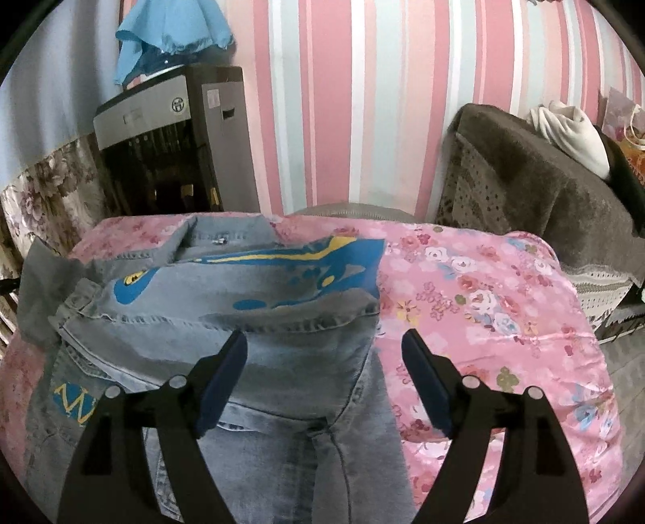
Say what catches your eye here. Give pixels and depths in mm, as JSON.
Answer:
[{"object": "pink floral bedspread", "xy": [504, 306], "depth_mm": 236}, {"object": "denim jacket", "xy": [242, 306], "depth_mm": 198}]

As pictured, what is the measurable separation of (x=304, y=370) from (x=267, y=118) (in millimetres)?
759

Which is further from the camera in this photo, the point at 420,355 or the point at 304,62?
the point at 304,62

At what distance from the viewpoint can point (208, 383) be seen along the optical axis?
0.070m

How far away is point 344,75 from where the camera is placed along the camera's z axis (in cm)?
56.2

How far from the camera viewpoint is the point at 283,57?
531mm

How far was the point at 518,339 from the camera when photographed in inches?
7.86

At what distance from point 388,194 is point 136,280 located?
790 mm

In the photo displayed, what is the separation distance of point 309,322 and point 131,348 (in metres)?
0.170

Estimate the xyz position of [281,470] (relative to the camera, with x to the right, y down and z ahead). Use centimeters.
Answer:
(-3.0, 14.6, 13.0)

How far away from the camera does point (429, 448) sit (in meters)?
0.137

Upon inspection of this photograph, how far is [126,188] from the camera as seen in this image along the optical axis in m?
0.516

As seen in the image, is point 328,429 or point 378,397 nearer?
point 328,429

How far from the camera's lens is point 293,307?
0.627 feet

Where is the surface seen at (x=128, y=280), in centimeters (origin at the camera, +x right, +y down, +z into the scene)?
(-21.1, 1.6, 20.8)

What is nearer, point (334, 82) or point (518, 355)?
point (518, 355)

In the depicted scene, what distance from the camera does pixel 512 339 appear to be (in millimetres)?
200

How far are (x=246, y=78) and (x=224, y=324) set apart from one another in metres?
0.756
